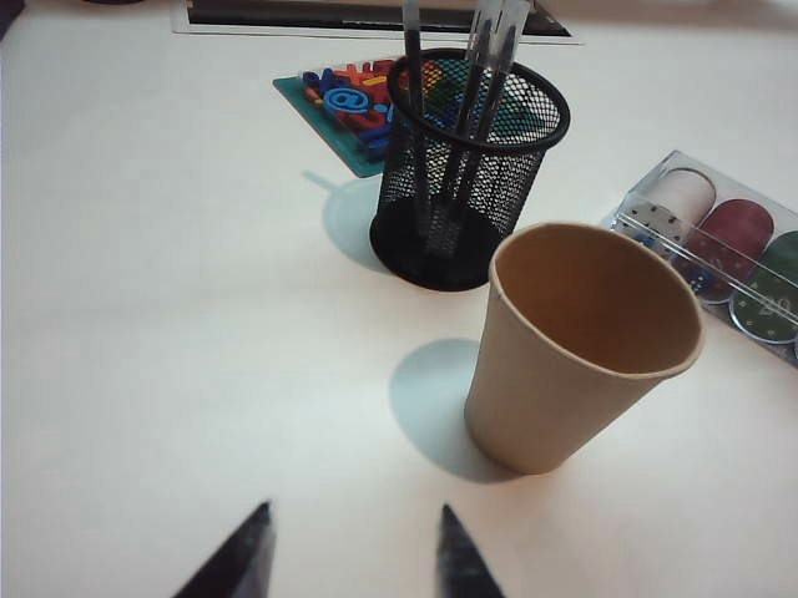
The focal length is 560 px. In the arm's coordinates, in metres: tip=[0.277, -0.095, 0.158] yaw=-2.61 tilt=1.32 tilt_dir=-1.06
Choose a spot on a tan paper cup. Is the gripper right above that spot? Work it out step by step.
Tan paper cup: at (591, 320)
Spot straight below the gripper: below the picture
Gap right in the picture ≈ 0.095 m
Gap up in the picture ≈ 0.132 m
Picture right, in the arm's axes = (cos(yaw), sin(yaw)) = (cos(-2.61), sin(-2.61)) = (-0.862, -0.507)
Picture up, in the arm's axes = (-sin(yaw), cos(yaw)) = (0.507, -0.862)
Move = gap right * picture right + gap up * picture up = 0.095 * (-0.862, -0.507) + 0.132 * (0.507, -0.862) = (-0.015, -0.162) m
Target = tip + move = (0.277, -0.095) + (-0.015, -0.162) = (0.262, -0.257) m
Distance to move = sqrt((-0.015)^2 + (-0.162)^2) = 0.163 m
Lined up (within 0.02 m)? 0.163 >= 0.02, so no
